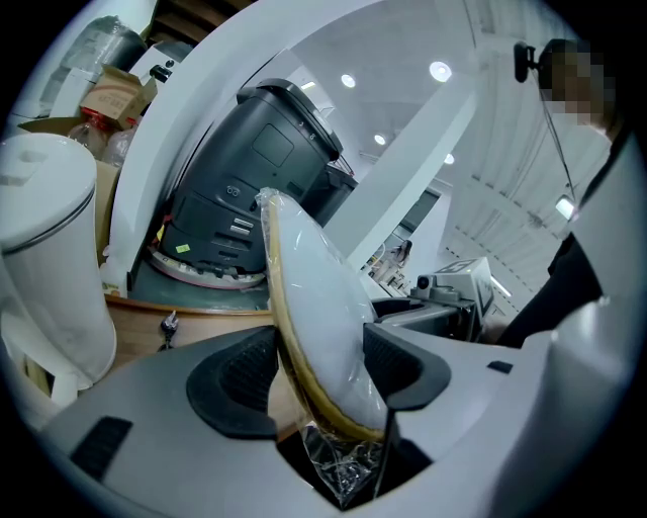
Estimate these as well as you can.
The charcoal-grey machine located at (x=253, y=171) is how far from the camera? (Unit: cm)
about 55.4 centimeters
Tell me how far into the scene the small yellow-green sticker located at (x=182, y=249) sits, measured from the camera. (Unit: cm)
about 54.7 centimeters
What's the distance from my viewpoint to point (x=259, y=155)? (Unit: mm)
about 526 millimeters
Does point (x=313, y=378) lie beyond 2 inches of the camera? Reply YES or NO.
YES
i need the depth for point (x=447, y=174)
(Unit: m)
about 3.705 meters
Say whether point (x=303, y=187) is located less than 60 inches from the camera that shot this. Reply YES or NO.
YES
